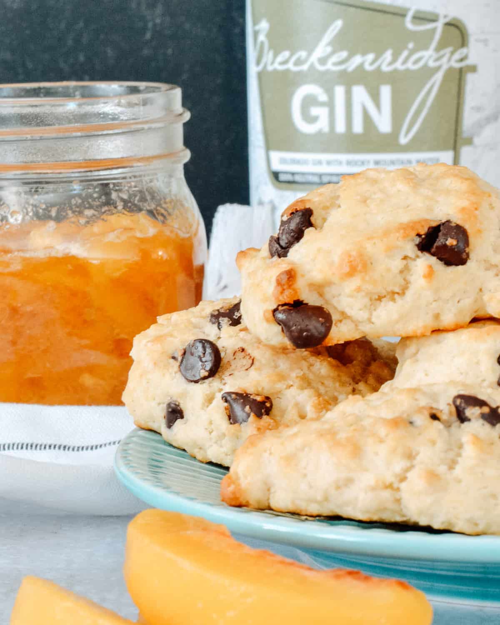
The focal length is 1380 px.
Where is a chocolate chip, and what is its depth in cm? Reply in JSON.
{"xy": [303, 323], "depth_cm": 31.3}
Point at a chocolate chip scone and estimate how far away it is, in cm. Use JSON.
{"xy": [237, 379], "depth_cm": 33.1}
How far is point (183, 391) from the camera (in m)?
0.33
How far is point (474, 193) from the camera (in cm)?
32.5
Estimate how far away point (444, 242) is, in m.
0.31
